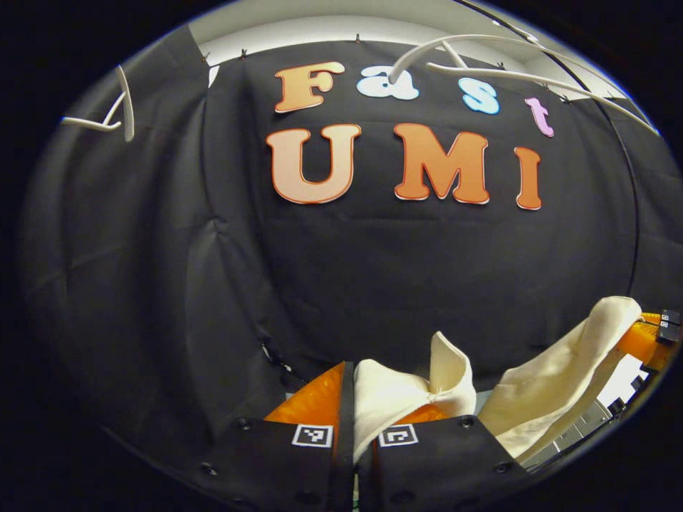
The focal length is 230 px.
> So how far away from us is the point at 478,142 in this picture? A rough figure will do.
Roughly 0.58 metres.
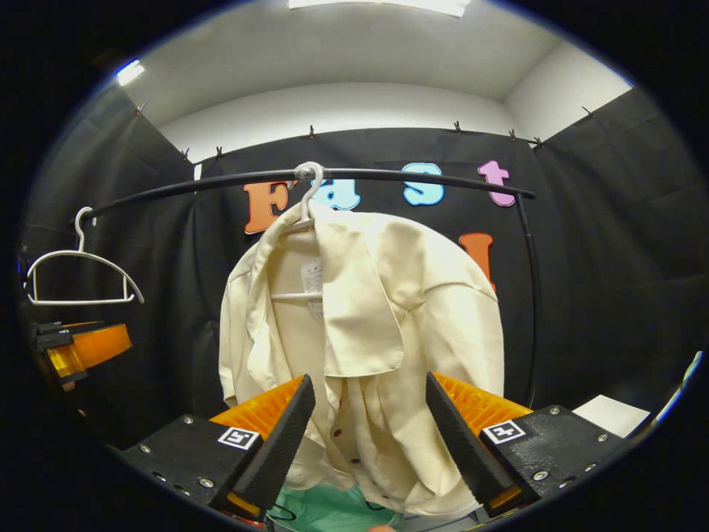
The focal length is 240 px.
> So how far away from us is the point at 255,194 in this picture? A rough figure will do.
Roughly 1.10 metres.
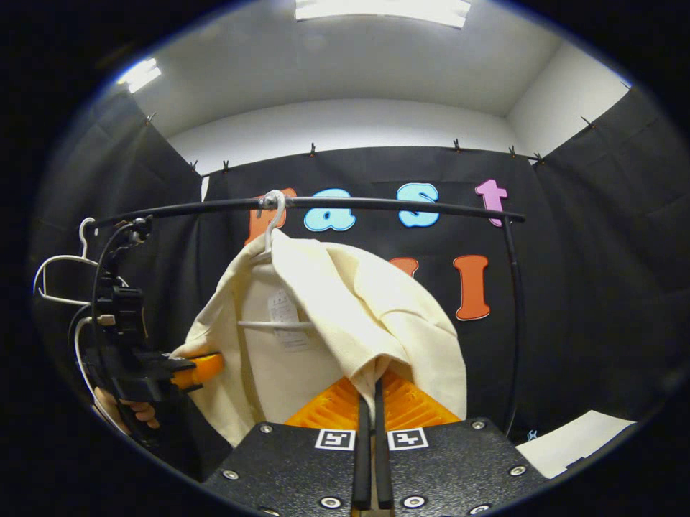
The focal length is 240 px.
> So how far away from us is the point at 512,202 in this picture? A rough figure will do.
Roughly 0.94 metres.
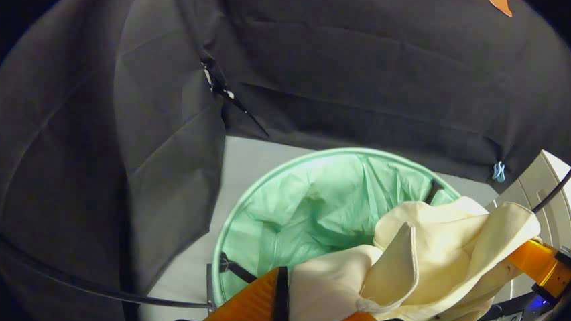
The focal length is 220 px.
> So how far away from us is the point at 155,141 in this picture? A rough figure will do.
Roughly 0.63 metres.
